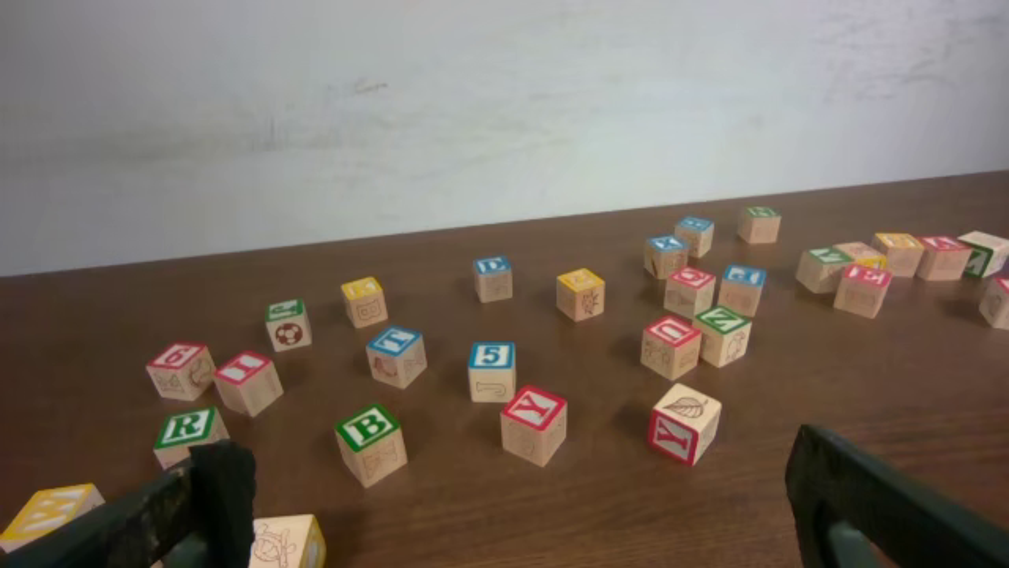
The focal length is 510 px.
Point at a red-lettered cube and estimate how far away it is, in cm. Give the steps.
Location: (670, 340)
Edges: (643, 333), (698, 360)
Size in the image = √((698 - 643)² + (360 - 333)²) = 61 px
Actual size ≈ 4.5 cm
Distance = focal length × actual size / size in the image = 510 × 4.5 / 61 = 37.6 cm
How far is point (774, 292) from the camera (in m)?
0.459
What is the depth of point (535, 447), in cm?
30.0
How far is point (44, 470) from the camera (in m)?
0.324
